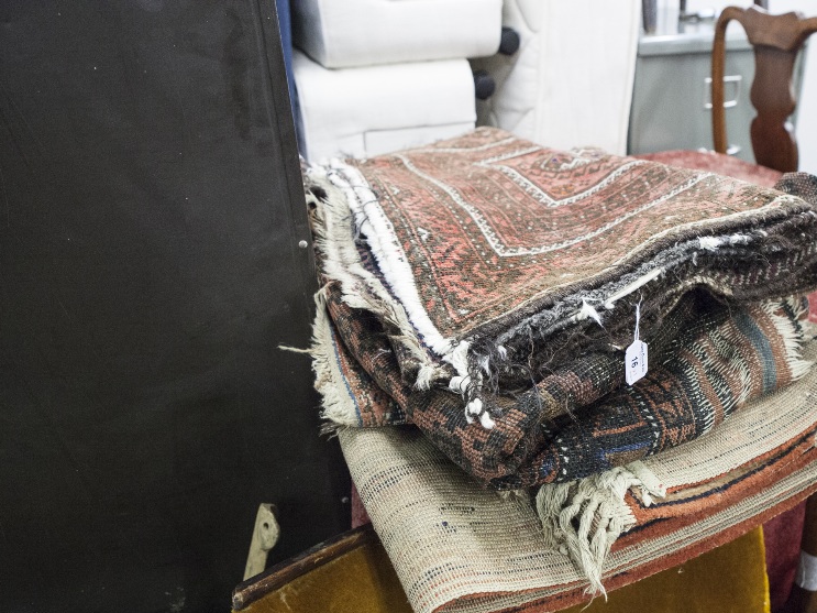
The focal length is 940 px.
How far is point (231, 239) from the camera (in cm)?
107.6
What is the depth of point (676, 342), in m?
1.04
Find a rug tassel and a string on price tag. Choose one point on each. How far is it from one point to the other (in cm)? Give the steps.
Rug tassel: pixel (593, 515), depth ≈ 90.7 cm
String on price tag: pixel (637, 353), depth ≈ 93.8 cm
Gap across the image ≈ 16.4 cm
Depth gap = 93.8 − 90.7 = 3.1 cm
Straight-line distance = √(gap across the image² + depth gap²) = √(16.4² + 3.1²) = 16.7 cm
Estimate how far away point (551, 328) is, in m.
0.92
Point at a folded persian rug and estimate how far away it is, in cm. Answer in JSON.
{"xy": [669, 529], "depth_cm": 98.2}
